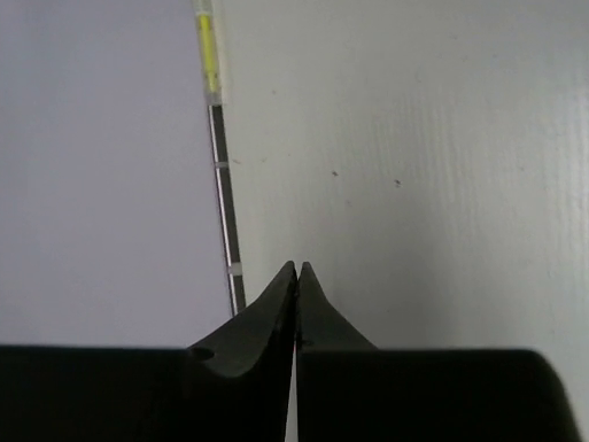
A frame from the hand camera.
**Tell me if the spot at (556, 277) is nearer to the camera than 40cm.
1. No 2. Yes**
2. Yes

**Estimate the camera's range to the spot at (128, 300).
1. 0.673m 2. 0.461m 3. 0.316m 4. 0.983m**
3. 0.316m

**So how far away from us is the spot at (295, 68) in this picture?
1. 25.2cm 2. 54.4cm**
1. 25.2cm

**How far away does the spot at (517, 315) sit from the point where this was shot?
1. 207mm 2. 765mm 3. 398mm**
1. 207mm

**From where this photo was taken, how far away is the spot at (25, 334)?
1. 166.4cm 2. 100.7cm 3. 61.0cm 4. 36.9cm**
4. 36.9cm

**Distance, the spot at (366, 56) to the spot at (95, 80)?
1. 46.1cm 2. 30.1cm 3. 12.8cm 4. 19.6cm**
4. 19.6cm

